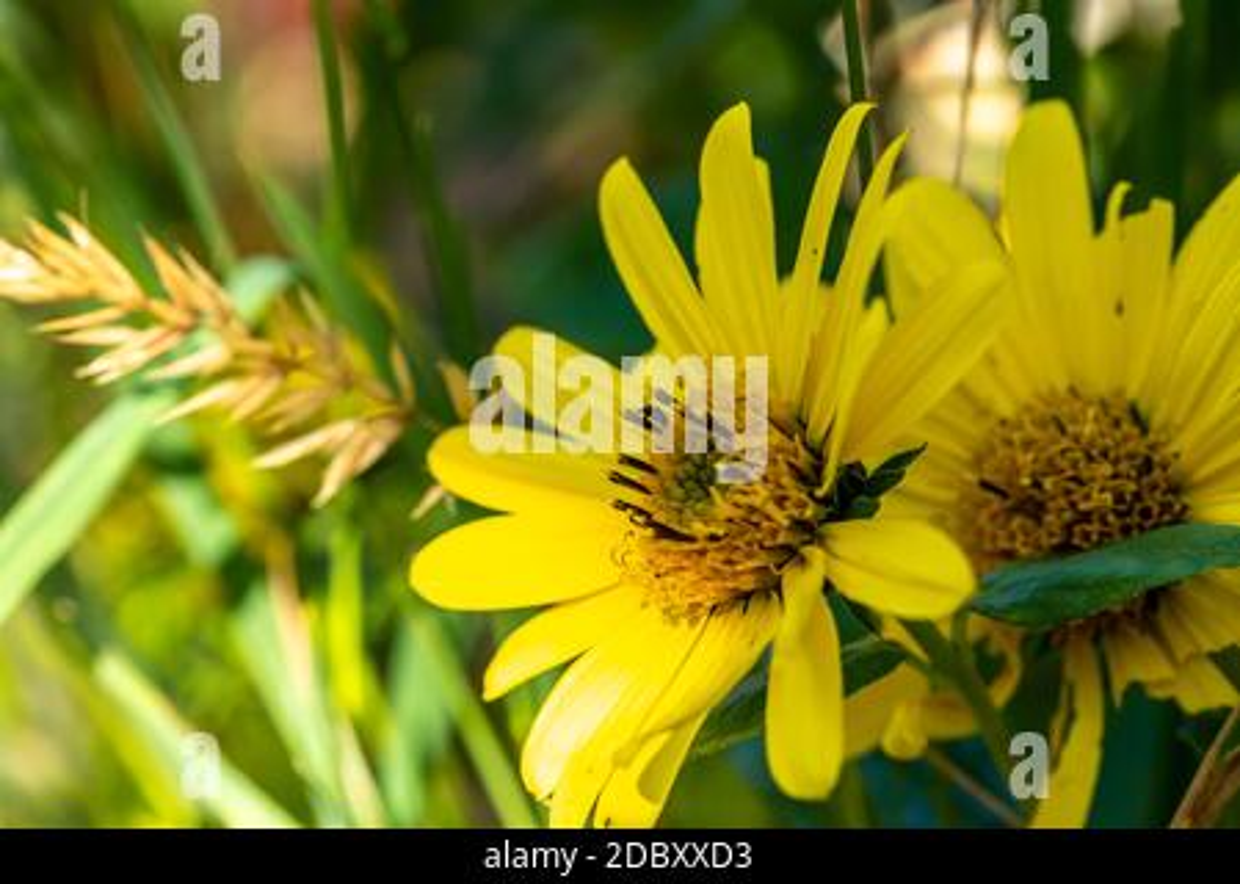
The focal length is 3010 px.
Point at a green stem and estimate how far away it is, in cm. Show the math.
Pixel: (965, 689)
Edge pixels: (909, 620), (1006, 772)
Size in the image = √((1006 − 909)² + (772 − 620)²) = 180 px
Actual size ≈ 1.7 cm
Depth = focal length × actual size ÷ size in the image = 3010 × 1.7 ÷ 180 = 28.4 cm
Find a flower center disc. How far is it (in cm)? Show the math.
Pixel: (1067, 482)
Edge pixels: (962, 509), (1172, 451)
Size in the image = √((1172 − 962)² + (509 − 451)²) = 218 px
Actual size ≈ 2.2 cm
Depth = focal length × actual size ÷ size in the image = 3010 × 2.2 ÷ 218 = 30.4 cm
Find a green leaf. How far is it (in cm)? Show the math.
Pixel: (752, 694)
Edge pixels: (694, 744), (898, 647)
Size in the image = √((898 − 694)² + (744 − 647)²) = 226 px
Actual size ≈ 2.1 cm
Depth = focal length × actual size ÷ size in the image = 3010 × 2.1 ÷ 226 = 28.0 cm
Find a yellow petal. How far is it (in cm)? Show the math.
Pixel: (849, 316)
Edge pixels: (827, 473), (896, 139)
Size in the image = √((896 − 827)² + (473 − 139)²) = 341 px
Actual size ≈ 3.1 cm
Depth = focal length × actual size ÷ size in the image = 3010 × 3.1 ÷ 341 = 27.4 cm
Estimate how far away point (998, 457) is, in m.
0.311
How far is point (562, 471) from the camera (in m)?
0.306
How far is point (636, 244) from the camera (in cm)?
30.4
